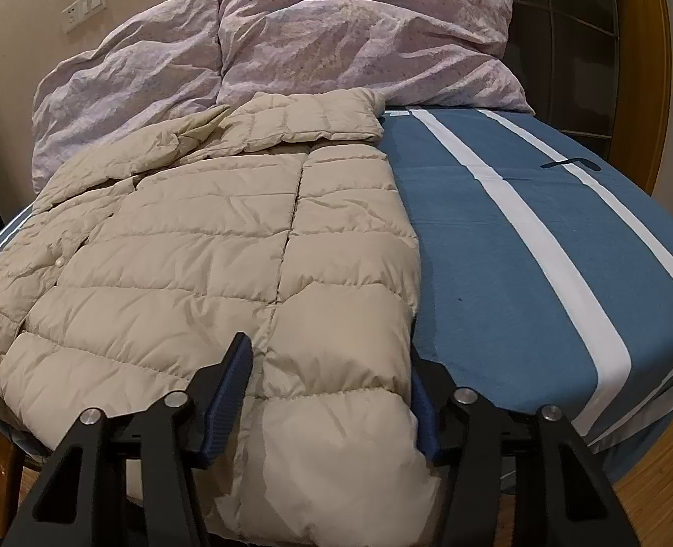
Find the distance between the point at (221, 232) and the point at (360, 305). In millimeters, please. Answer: Estimated: 103 mm.
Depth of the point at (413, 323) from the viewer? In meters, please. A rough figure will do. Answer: It's roughly 0.14 m from the lens.
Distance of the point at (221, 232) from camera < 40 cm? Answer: yes
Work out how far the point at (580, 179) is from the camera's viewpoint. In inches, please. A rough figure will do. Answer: I'd estimate 9 in.
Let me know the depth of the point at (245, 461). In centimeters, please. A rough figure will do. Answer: I'd say 8 cm.
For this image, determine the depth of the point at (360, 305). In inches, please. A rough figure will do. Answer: About 5 in.
